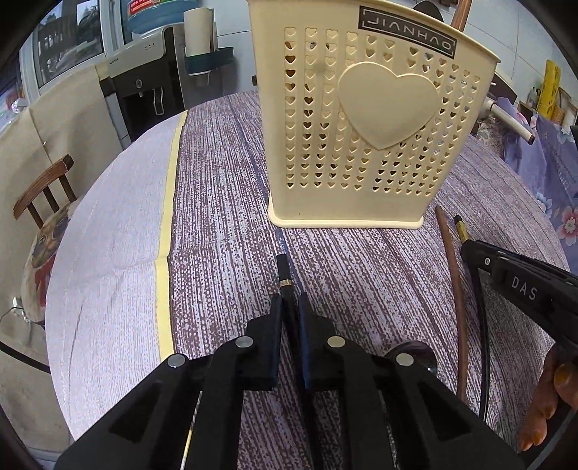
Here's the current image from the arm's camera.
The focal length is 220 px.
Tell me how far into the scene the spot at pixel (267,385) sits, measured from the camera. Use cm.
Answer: 6.3 centimetres
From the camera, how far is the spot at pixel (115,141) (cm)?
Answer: 59.8 centimetres
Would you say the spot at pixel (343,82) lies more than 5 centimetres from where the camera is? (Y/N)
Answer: Y
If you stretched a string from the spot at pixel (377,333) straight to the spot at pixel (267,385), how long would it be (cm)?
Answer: 8.0 centimetres
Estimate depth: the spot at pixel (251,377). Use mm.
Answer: 63 millimetres
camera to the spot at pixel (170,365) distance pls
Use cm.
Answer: 6.1 centimetres
